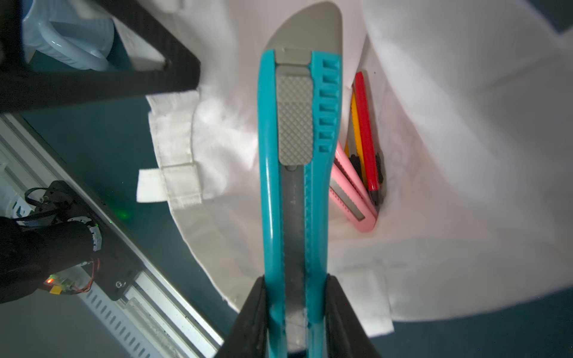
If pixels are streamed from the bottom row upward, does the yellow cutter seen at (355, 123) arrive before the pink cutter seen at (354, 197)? no
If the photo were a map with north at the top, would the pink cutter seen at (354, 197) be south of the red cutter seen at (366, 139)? yes
